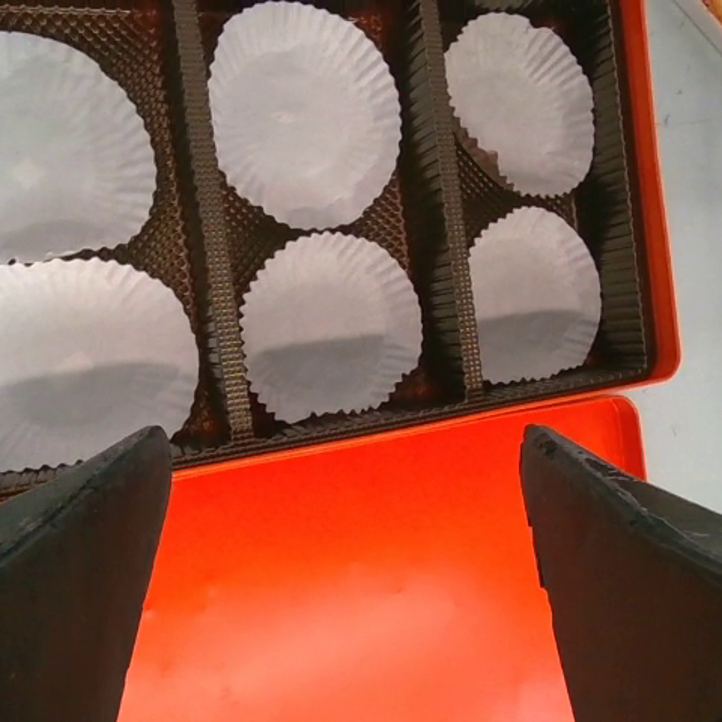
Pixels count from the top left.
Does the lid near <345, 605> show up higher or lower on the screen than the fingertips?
Lower.

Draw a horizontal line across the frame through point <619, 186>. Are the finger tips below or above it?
Below.

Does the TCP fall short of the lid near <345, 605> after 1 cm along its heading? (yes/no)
Yes.

